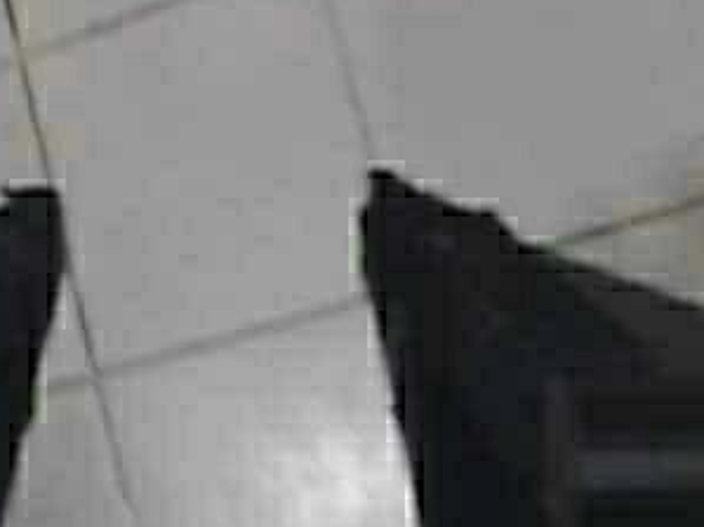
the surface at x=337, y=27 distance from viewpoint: 118.7cm.
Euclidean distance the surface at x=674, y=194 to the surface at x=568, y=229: 8.1cm.
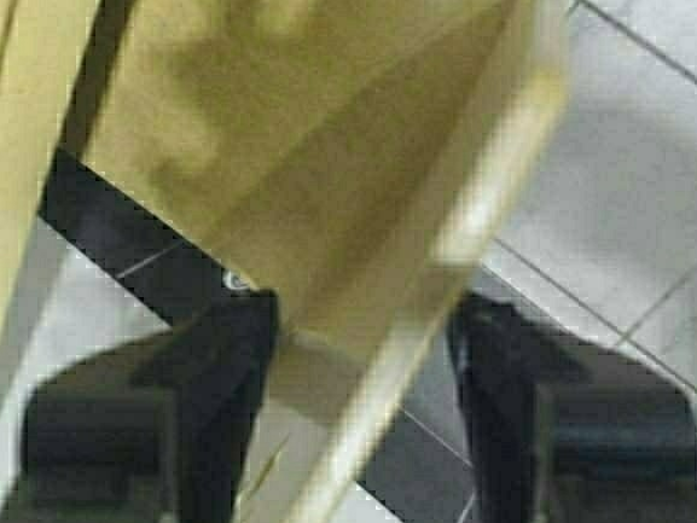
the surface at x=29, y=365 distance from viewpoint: 84.9cm.
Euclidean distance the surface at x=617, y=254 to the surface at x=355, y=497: 42.3cm.
